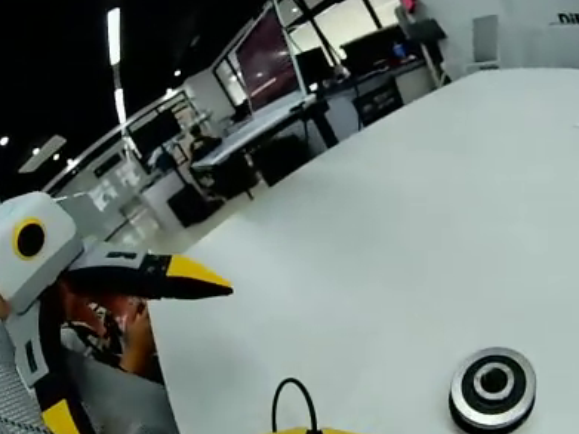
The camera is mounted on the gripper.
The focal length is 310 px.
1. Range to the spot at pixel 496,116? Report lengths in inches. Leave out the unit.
17.0
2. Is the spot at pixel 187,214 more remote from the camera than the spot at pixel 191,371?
Yes
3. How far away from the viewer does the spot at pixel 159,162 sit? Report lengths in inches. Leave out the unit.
143.7
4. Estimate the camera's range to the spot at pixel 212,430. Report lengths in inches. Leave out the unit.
6.9
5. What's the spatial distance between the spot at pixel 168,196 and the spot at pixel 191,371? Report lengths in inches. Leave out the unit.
142.9
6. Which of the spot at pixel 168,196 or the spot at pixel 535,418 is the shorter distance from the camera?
spot at pixel 535,418
